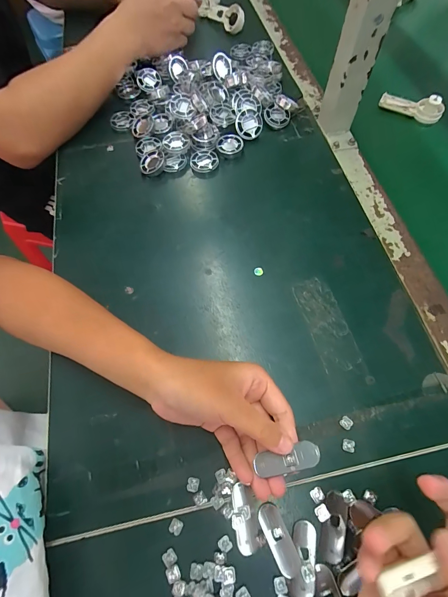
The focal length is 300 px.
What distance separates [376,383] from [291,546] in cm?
16.2

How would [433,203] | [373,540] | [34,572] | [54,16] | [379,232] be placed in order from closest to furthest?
[373,540], [34,572], [379,232], [433,203], [54,16]

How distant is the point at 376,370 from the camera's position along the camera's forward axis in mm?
298

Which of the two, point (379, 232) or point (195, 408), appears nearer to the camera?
point (195, 408)

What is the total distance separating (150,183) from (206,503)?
1.286ft

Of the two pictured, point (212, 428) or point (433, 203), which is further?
point (433, 203)

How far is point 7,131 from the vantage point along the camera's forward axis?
390mm

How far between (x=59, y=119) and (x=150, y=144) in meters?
0.136

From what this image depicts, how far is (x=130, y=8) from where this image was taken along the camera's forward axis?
18.10 inches

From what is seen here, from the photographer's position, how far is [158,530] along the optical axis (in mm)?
251

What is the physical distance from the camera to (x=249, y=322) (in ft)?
1.065

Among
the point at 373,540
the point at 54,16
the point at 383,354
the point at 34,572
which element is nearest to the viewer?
the point at 373,540

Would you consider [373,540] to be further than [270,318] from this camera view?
No

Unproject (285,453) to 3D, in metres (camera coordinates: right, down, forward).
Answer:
(0.047, 0.118, 0.225)

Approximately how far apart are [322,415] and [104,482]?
21.0 centimetres

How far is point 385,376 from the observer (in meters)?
0.295

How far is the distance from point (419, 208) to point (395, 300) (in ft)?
1.684

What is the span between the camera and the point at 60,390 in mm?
295

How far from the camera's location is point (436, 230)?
28.15 inches

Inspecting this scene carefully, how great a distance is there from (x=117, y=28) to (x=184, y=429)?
59.2 centimetres

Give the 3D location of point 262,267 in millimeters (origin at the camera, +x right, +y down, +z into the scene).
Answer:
(47, -37, 354)

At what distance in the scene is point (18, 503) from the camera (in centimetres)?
22.4

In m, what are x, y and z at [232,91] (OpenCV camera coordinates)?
(0.013, -0.326, 0.464)
